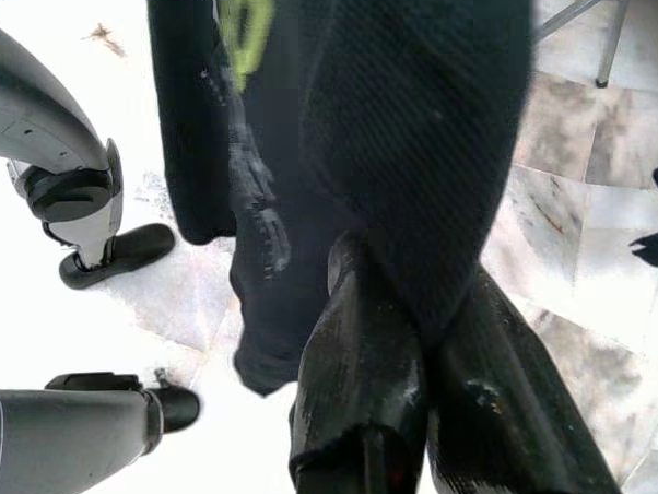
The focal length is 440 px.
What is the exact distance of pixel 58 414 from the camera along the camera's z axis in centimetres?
27.2

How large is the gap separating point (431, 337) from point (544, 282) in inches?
37.17

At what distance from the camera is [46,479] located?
25.8cm

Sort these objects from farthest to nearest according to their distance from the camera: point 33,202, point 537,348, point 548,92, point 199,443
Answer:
point 548,92, point 199,443, point 33,202, point 537,348

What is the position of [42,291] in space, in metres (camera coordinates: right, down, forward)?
(-0.480, 0.074, 0.734)

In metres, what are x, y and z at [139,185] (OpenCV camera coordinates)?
(-0.350, -0.114, 0.807)

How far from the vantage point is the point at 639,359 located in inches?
34.84

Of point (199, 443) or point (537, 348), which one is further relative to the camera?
point (199, 443)

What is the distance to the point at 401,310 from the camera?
0.062 meters

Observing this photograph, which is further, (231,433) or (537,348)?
(231,433)

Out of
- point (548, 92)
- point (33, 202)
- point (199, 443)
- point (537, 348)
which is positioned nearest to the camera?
point (537, 348)

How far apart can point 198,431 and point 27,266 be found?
40.1 centimetres

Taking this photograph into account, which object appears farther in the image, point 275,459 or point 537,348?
point 275,459

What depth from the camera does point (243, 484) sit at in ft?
2.280

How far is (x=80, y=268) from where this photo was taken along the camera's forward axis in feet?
2.325

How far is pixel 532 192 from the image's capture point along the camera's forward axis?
37.91 inches

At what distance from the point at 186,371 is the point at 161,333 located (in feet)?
0.249

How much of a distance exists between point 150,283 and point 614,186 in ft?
3.397

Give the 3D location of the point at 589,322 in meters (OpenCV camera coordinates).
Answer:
(0.535, 0.156, 0.890)

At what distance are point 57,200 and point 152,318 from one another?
0.363m

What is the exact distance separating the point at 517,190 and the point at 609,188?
246 millimetres

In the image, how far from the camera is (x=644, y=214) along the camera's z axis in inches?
39.57

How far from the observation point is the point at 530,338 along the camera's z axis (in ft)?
0.202
